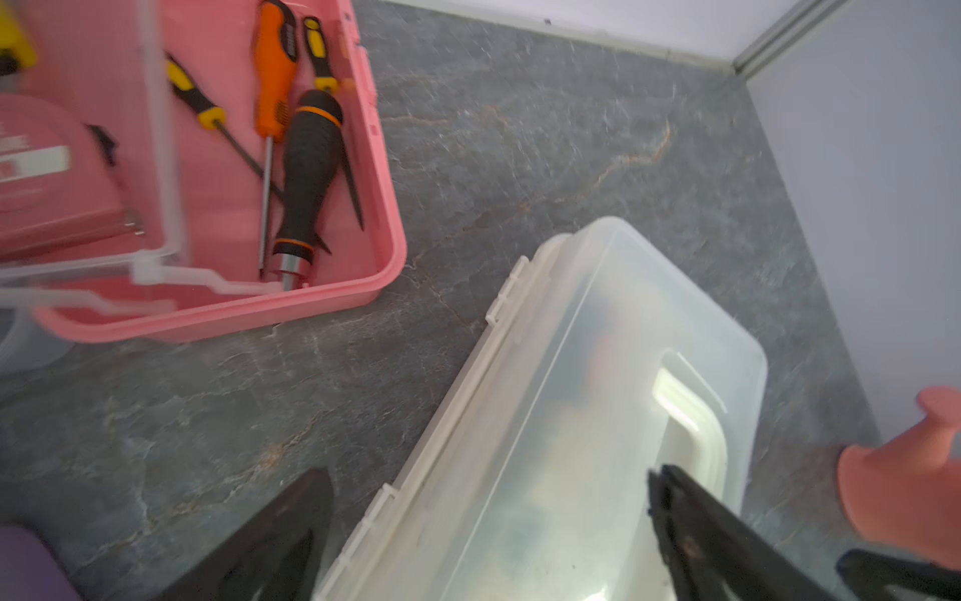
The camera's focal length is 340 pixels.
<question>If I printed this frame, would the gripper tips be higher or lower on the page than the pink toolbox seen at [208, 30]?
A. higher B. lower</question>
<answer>B</answer>
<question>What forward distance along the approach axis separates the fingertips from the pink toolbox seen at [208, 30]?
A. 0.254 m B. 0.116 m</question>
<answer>A</answer>
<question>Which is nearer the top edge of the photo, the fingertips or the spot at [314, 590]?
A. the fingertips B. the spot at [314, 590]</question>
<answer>A</answer>
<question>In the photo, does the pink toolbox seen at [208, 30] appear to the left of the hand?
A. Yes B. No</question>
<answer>A</answer>
